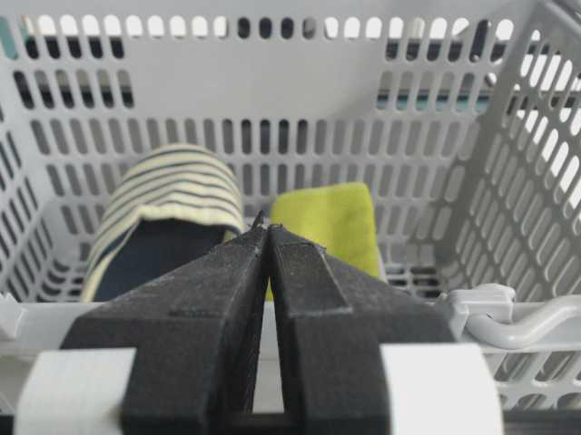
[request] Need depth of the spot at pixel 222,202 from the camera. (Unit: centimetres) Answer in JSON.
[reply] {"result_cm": 41.6}
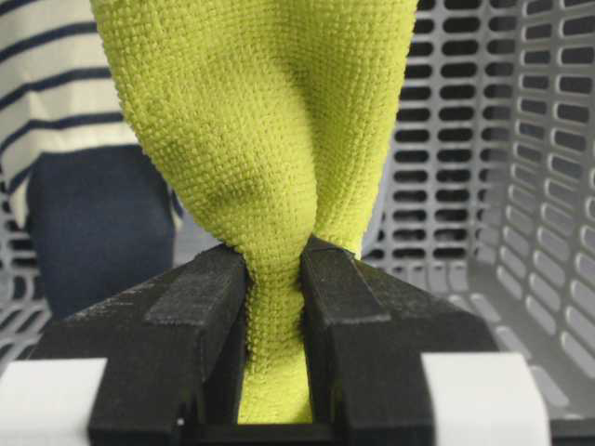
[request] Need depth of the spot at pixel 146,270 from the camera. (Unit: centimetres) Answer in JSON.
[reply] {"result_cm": 32.8}
